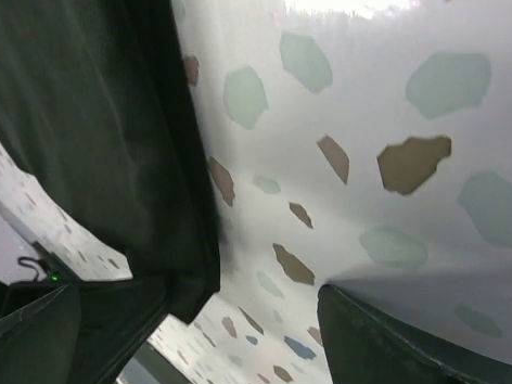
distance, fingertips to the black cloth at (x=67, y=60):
10.7 centimetres
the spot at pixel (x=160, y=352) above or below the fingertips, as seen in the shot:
below
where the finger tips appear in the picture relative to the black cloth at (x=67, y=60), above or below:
below
